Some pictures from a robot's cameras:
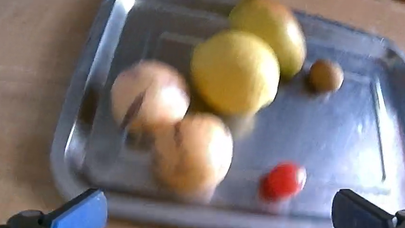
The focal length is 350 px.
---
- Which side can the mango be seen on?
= right
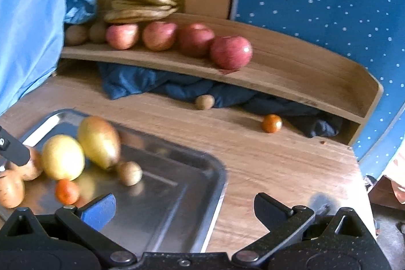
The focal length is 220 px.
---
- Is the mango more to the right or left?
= left
